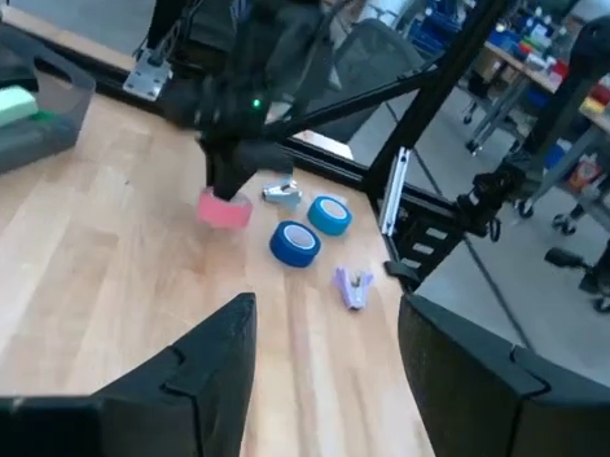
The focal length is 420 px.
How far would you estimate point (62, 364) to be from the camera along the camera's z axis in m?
0.30

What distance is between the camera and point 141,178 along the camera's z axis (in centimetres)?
50.7

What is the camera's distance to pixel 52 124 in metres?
0.44

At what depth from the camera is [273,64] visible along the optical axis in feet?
1.18

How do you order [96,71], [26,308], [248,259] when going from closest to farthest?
[26,308] < [248,259] < [96,71]

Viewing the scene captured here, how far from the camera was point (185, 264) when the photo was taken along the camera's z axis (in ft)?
1.43

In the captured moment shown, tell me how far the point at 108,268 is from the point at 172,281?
0.06 metres

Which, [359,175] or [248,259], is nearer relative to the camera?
[248,259]

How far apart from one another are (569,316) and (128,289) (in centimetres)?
322.7

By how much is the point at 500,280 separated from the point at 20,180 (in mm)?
2906

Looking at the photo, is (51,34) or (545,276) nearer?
(51,34)

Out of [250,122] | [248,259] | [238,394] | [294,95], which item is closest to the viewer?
[238,394]

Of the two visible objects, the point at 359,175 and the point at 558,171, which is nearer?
the point at 359,175

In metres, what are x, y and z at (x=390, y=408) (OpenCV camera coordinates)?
(0.085, 0.180, 0.420)

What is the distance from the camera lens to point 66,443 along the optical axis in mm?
35

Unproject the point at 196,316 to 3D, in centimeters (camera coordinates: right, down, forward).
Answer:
(-10.3, 8.3, 39.2)

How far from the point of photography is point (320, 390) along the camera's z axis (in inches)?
15.62

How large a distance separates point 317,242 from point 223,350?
18.10 inches

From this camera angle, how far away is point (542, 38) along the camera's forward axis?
4.58 meters

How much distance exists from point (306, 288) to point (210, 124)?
0.21m

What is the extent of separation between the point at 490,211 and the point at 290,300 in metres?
0.54

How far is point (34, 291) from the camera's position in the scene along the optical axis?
33.2 cm

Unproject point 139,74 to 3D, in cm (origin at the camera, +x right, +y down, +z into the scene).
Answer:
(-26.3, -24.4, 65.2)
